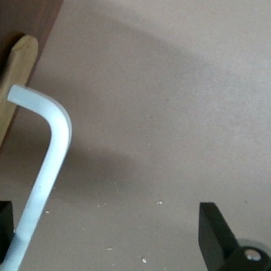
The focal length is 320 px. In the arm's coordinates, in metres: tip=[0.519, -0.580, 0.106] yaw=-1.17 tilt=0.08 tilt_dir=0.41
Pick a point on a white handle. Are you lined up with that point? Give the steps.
White handle: at (48, 153)
Spot straight below the gripper: (115, 170)
Error right in the picture ≈ -0.020 m
Error up in the picture ≈ 0.041 m
Picture right, in the arm's axes = (cos(yaw), sin(yaw)) = (cos(-1.17), sin(-1.17)) = (0.390, -0.921)
Picture up, in the arm's axes = (-sin(yaw), cos(yaw)) = (0.921, 0.390)
Move = error right × picture right + error up × picture up = -0.020 × (0.390, -0.921) + 0.041 × (0.921, 0.390) = (0.030, 0.034) m
Goal = tip + move = (0.519, -0.580) + (0.030, 0.034) = (0.549, -0.546) m
Length of the move = √(0.030² + 0.034²) = 0.045 m
Lined up (within 0.02 m)? 0.045 ≥ 0.02, so no
